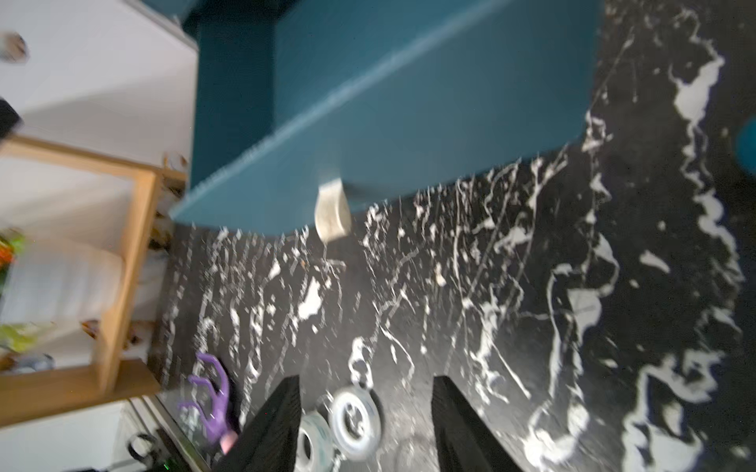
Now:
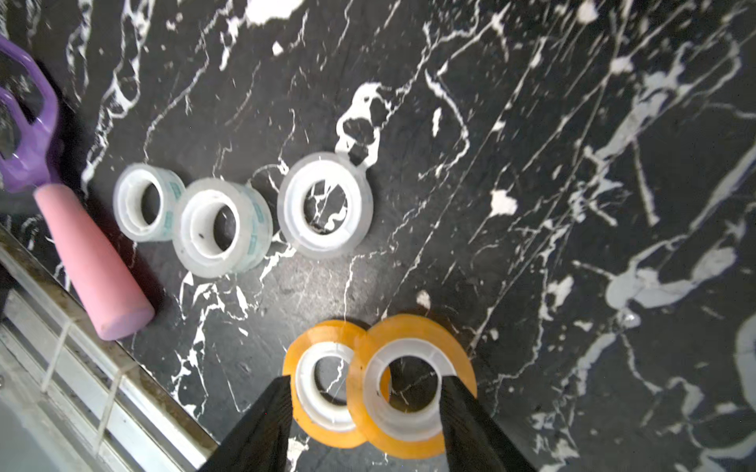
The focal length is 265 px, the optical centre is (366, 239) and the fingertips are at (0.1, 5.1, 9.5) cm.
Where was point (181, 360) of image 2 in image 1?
out of view
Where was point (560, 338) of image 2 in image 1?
out of view
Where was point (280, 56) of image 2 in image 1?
[317, 333]
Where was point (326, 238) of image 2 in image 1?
[359, 442]
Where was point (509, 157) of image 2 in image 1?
[434, 367]
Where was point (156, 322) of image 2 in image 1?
out of view
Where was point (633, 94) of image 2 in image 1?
[480, 317]
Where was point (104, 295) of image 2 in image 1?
out of view
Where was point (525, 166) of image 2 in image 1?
[445, 372]
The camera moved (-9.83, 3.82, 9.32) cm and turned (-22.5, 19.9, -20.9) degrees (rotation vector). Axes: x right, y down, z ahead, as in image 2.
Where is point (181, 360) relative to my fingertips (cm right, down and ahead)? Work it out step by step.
Match in image 1: out of view, so can't triangulate
Estimated depth ≈ 15.8 cm
Right of the camera ≈ -11.1 cm
Down from the camera ≈ 6.8 cm
From the fingertips = (right, down, depth) - fingertips = (-11.1, 6.8, 15.8) - (0.1, 5.1, 9.5) = (-11.2, 1.7, 6.3) cm
Would the fingertips close on that exact spot? no
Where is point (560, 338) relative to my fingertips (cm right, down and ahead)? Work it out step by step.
Match in image 1: out of view, so can't triangulate
Estimated depth ≈ 10.6 cm
Right of the camera ≈ 7.8 cm
Down from the camera ≈ 3.7 cm
From the fingertips = (right, down, depth) - fingertips = (7.8, 3.7, 10.6) - (0.1, 5.1, 9.5) = (7.7, -1.4, 1.1) cm
Would the fingertips close on that exact spot? no
